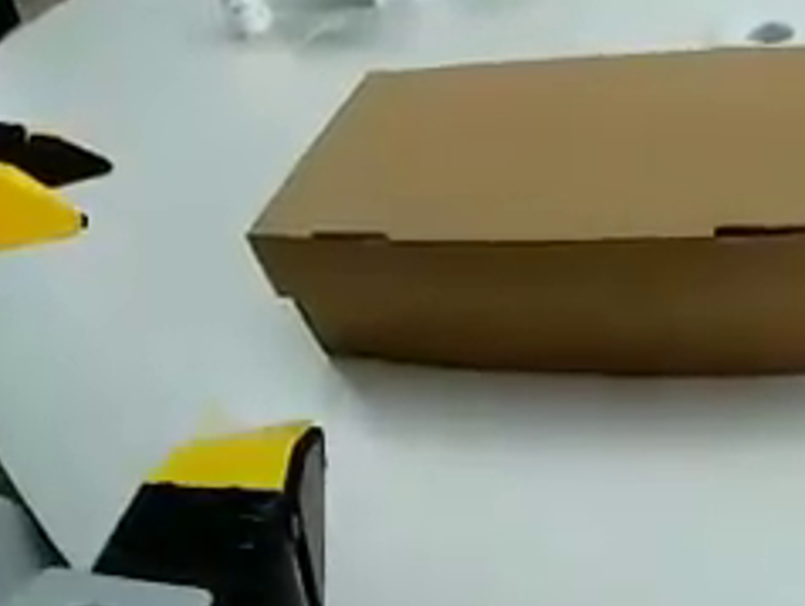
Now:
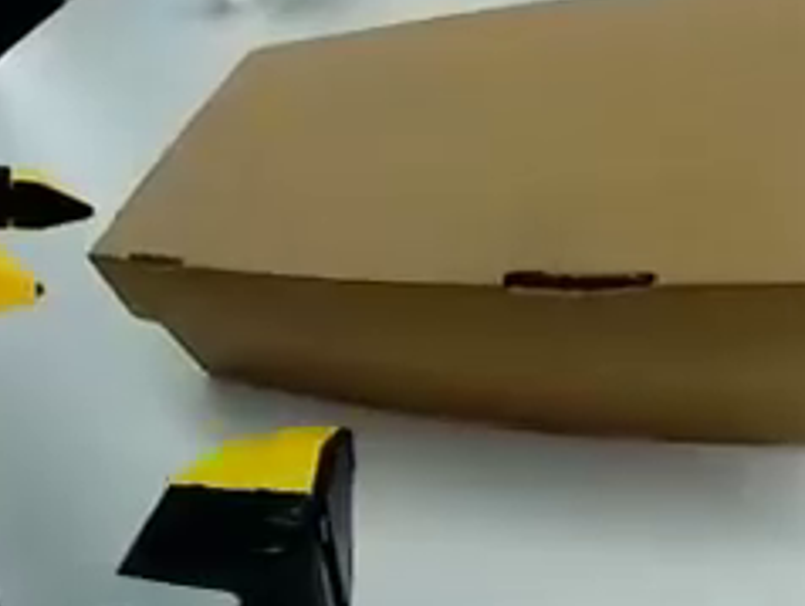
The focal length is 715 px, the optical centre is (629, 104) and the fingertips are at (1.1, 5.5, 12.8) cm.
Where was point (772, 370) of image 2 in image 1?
out of view
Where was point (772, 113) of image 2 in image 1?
out of view
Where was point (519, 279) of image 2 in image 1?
[724, 231]
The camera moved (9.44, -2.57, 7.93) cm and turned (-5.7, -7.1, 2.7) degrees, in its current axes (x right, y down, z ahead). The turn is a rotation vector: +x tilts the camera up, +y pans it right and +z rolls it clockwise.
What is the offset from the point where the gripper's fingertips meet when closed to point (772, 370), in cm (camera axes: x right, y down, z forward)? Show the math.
In image 1: out of view, so can't triangulate
Depth by eye ≈ 18.0 cm
Right of the camera ≈ 3.8 cm
Down from the camera ≈ 7.1 cm
From the fingertips = (right, down, depth) - fingertips = (3.8, 7.1, 18.0) - (1.1, 5.5, 12.8) = (2.7, 1.6, 5.2) cm
Between the fingers? no
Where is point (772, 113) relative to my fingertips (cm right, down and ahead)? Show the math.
In image 1: out of view, so can't triangulate
Depth by eye ≈ 20.4 cm
Right of the camera = (x - centre x) * depth / focal length = (772 - 629) * 20.4 / 715 = 4.1 cm
Down from the camera = (y - centre y) * depth / focal length = (113 - 104) * 20.4 / 715 = 0.3 cm
From the fingertips = (right, down, depth) - fingertips = (4.1, 0.3, 20.4) - (1.1, 5.5, 12.8) = (3.0, -5.2, 7.6) cm
Between the fingers? no
